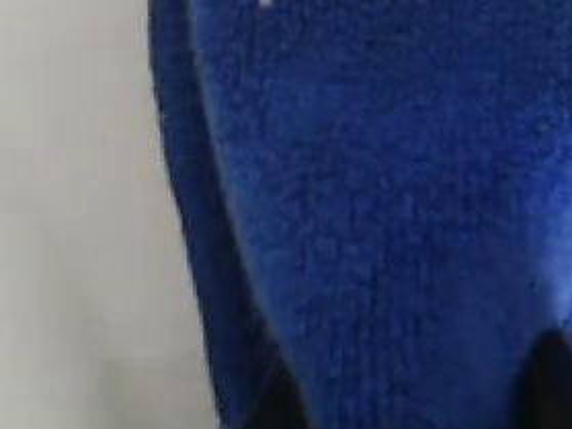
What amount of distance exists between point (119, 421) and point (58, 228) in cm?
3.0

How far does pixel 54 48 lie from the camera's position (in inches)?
6.19

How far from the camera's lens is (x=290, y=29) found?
0.312ft

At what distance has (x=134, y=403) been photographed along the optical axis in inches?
6.23

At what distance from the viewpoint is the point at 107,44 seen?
156 millimetres

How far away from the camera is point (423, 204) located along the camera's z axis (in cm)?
9.1

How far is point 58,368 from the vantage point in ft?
0.524

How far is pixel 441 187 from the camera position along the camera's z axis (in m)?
0.091

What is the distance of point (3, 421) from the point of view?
0.161 metres

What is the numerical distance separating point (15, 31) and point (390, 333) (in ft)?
0.302

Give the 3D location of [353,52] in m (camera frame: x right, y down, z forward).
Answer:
(0.006, -0.015, 0.094)

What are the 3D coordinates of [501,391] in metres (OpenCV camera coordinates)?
(0.020, 0.016, 0.093)

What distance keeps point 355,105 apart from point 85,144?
2.91 inches

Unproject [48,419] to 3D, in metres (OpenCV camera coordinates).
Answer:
(-0.035, 0.030, 0.160)

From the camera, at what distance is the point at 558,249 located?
0.309ft
